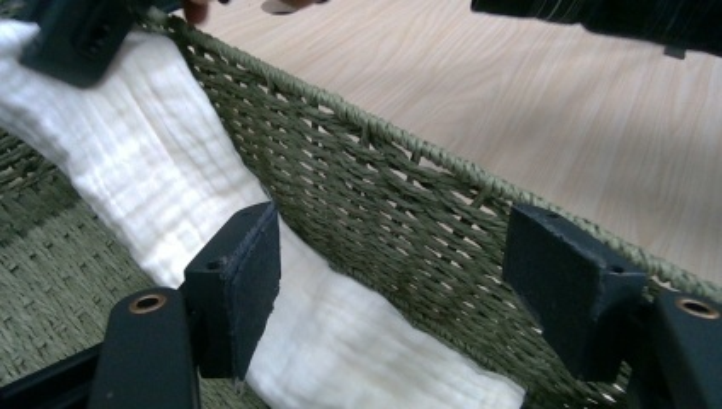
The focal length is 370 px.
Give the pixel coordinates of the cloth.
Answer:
(154, 171)

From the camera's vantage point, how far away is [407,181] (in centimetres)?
15.3

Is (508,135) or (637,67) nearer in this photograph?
(508,135)

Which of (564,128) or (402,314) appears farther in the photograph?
(564,128)

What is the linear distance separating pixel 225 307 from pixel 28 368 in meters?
0.203

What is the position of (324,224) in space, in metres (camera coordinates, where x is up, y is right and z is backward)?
(-0.011, -0.021, -0.213)

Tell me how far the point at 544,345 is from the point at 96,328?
234 millimetres

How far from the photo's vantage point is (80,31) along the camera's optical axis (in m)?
0.142

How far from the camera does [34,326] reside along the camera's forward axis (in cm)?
20.3

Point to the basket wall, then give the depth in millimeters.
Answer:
[383, 205], 171 millimeters

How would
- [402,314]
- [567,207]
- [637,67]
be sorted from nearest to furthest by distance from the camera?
[402,314]
[567,207]
[637,67]

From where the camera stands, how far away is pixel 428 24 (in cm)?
45.6

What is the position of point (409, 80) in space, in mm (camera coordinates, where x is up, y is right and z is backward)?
(126, 49, -376)

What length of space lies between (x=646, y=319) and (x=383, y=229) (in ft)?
0.402

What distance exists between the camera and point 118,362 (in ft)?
0.170

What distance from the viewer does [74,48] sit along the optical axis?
0.467 ft

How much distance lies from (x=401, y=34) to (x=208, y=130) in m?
0.326

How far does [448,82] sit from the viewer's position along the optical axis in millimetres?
379

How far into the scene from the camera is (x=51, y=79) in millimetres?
147
